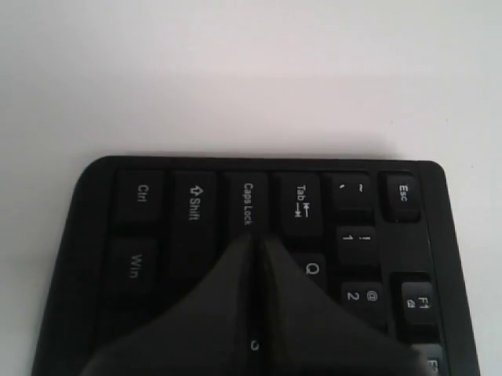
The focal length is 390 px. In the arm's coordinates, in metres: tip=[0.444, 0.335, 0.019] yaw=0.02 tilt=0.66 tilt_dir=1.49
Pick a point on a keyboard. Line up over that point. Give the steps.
Keyboard: at (365, 226)
Spot straight below the gripper: (246, 282)
Error right in the picture ≈ 0.040 m
Error up in the picture ≈ 0.019 m
Picture right, in the arm's axes = (cos(yaw), sin(yaw)) = (cos(0.02), sin(0.02)) = (1.000, 0.020)
Picture up, in the arm's axes = (-sin(yaw), cos(yaw)) = (-0.020, 1.000)
Move = error right * picture right + error up * picture up = 0.040 * (1.000, 0.020) + 0.019 * (-0.020, 1.000) = (0.040, 0.020) m
Goal = tip + move = (0.444, 0.335) + (0.040, 0.020) = (0.484, 0.355) m
Length of the move = sqrt(0.040^2 + 0.020^2) = 0.045 m
Lined up before the move (within 0.02 m)? 0.045 >= 0.02, so no
